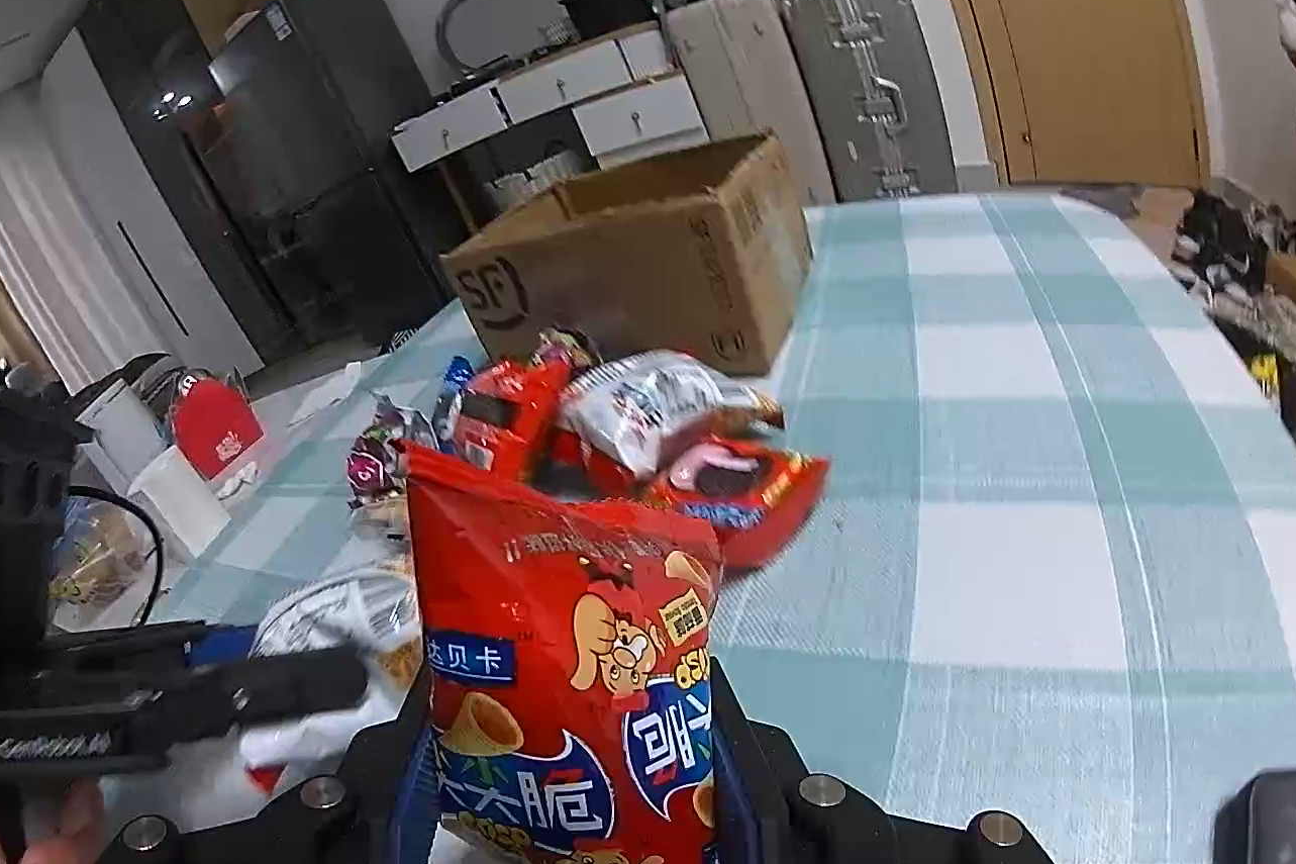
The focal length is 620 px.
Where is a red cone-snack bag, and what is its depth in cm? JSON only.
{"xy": [572, 693], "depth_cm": 8.7}
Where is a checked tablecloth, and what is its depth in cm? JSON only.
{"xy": [1047, 532], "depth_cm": 16.6}
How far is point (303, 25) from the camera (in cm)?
145.4
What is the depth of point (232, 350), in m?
2.74
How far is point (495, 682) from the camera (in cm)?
8.9
